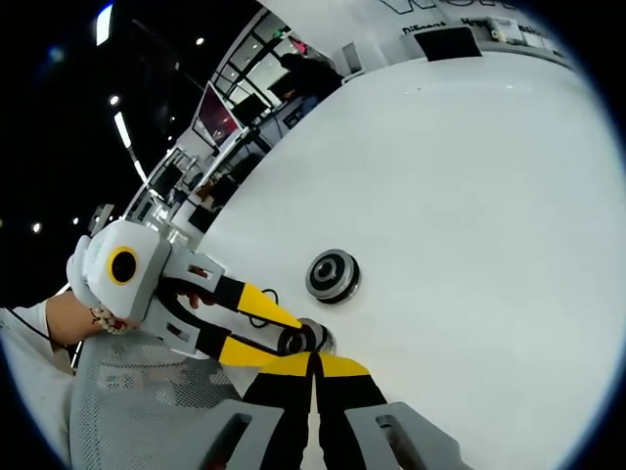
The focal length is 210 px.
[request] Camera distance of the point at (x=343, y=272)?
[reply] 0.147m
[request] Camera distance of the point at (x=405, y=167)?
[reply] 0.197m
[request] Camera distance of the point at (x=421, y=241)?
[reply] 0.142m
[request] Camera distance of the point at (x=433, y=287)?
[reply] 0.118m
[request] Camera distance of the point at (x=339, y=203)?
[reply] 0.229m
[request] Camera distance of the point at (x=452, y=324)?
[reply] 0.097m
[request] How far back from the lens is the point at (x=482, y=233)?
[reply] 0.111m
